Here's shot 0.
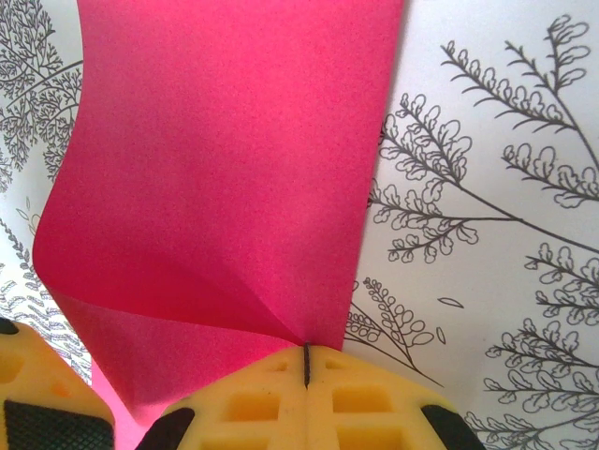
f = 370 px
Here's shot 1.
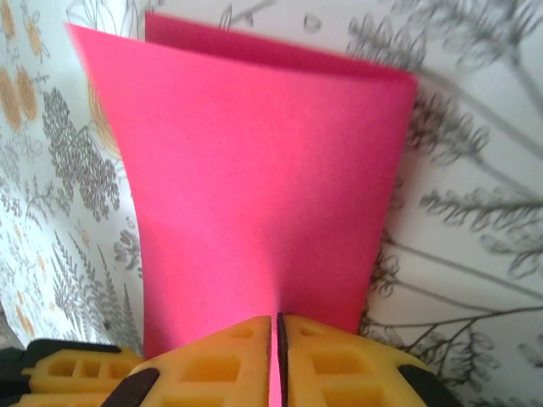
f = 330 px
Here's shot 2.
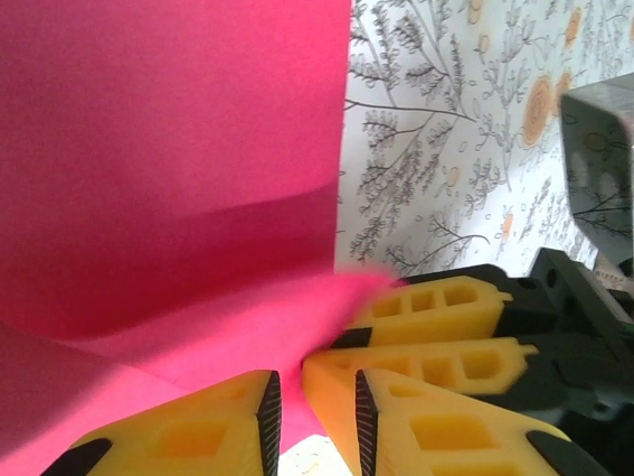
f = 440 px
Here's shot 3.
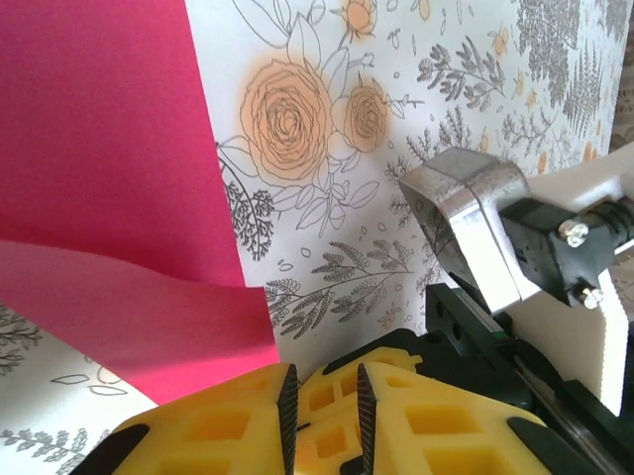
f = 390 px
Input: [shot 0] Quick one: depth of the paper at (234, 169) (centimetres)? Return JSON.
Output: {"estimate_cm": 8.9}
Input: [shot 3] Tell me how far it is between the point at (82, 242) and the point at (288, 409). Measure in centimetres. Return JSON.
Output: {"estimate_cm": 6.0}
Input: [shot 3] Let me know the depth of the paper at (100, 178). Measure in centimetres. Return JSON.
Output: {"estimate_cm": 8.9}
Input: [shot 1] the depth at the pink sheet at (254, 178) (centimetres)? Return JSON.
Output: {"estimate_cm": 8.3}
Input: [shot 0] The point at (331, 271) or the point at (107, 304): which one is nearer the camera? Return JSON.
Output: {"estimate": "point at (331, 271)"}
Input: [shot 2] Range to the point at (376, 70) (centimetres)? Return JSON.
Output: {"estimate_cm": 13.0}
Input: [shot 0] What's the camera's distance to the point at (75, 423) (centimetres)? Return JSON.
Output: {"estimate_cm": 7.9}
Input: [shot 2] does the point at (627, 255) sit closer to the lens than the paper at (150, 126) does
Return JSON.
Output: {"estimate": false}
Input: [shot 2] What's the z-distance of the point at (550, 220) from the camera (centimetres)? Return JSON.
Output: {"estimate_cm": 33.9}
